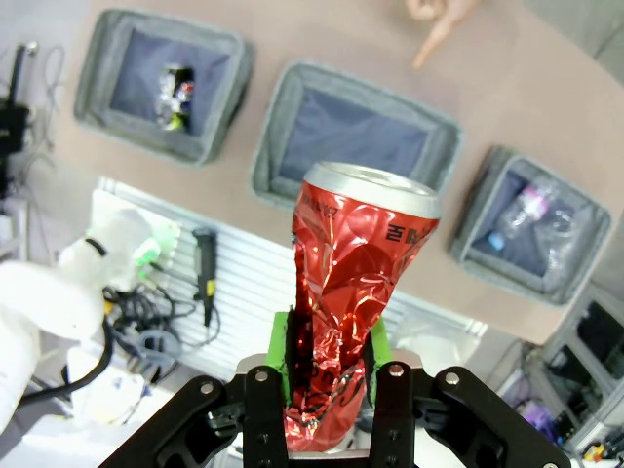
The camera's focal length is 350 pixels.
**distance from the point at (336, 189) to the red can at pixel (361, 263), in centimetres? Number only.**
2.3

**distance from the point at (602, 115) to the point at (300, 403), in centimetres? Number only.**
76.5

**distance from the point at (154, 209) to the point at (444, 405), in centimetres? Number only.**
82.2

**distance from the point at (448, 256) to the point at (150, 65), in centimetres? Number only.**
65.0

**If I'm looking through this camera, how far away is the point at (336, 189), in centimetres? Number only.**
10.5

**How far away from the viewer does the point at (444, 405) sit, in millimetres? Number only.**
94

